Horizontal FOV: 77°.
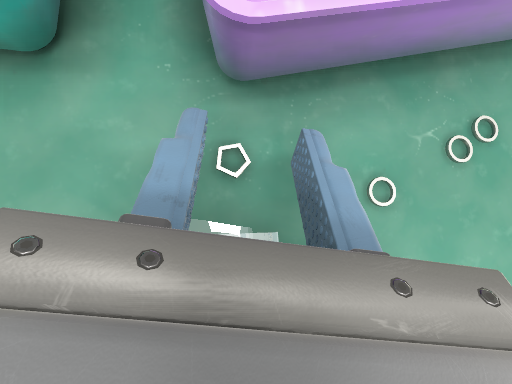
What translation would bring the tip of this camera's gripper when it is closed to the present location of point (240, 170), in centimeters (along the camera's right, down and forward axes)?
(-0.7, 1.2, 4.6)

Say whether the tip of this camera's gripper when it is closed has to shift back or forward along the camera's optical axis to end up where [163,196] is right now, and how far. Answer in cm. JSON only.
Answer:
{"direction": "back", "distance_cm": 6.0}

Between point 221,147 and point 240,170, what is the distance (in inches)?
0.71

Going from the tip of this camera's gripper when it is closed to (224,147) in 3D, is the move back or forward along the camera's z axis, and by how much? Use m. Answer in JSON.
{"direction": "forward", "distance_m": 0.046}

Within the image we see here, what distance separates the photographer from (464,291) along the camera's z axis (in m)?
0.069

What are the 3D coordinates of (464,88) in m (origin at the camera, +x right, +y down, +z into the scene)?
(0.152, -0.076, 0.236)

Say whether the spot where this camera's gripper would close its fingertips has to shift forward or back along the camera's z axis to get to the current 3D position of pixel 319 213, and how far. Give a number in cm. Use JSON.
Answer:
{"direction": "back", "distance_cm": 4.4}

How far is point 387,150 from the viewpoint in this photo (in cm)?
21.9

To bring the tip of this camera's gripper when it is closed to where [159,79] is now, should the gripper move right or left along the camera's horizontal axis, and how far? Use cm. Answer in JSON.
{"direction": "left", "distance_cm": 5.7}

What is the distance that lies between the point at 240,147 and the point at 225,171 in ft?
0.058

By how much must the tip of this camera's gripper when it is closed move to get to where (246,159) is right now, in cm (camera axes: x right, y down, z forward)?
(-0.4, 0.5, 4.8)

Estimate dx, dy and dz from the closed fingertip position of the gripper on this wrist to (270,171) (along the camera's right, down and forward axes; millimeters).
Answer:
(11, 12, 53)

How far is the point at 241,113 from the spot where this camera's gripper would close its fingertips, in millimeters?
60

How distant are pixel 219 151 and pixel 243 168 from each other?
1.8 centimetres

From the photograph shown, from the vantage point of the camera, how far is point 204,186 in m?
0.196

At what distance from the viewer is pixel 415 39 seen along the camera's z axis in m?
0.192

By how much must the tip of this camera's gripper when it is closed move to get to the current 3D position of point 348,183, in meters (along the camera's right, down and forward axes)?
(0.036, 0.022, -0.033)

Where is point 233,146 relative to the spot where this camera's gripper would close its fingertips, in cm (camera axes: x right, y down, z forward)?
(-1.2, -0.3, 4.7)

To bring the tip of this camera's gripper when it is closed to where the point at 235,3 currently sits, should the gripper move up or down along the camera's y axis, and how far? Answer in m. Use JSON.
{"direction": "up", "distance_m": 0.042}

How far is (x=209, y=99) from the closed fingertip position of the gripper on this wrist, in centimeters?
6.7
